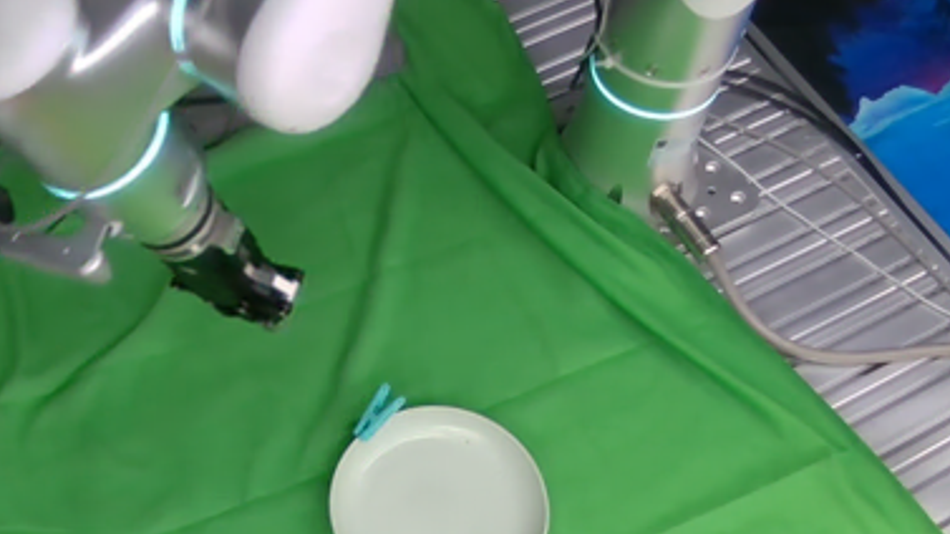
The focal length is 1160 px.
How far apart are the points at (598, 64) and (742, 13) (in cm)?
14.0
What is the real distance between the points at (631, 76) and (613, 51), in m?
0.028
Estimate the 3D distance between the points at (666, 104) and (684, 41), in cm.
7.9
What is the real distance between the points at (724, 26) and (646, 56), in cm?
6.9
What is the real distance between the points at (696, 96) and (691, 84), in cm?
2.5
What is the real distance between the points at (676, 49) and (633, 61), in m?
0.043
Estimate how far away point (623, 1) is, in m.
1.011
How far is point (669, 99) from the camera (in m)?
1.061
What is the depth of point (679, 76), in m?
1.035
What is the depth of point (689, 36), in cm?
99.2
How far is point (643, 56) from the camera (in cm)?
102.6
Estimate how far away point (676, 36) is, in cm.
99.4
